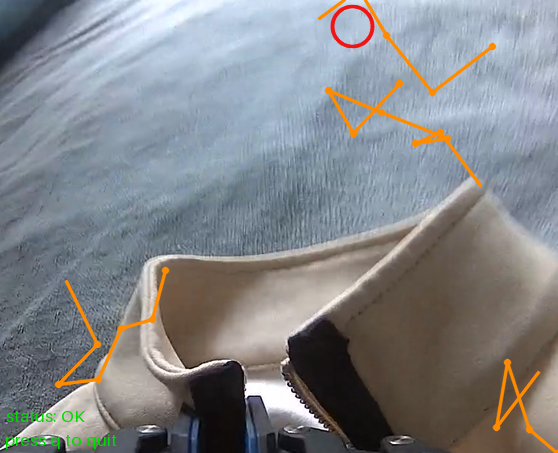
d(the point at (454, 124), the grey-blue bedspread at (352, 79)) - 88 millimeters.
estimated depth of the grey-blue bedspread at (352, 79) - 323 millimeters.
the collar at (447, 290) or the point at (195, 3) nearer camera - The collar at (447, 290).
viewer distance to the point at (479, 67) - 294 millimeters.
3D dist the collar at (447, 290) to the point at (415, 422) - 40 millimeters.
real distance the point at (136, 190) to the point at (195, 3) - 350 millimeters.
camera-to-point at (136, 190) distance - 319 millimeters.
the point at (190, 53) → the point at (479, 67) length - 273 millimeters.
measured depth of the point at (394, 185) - 248 millimeters.
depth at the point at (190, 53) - 444 millimeters.
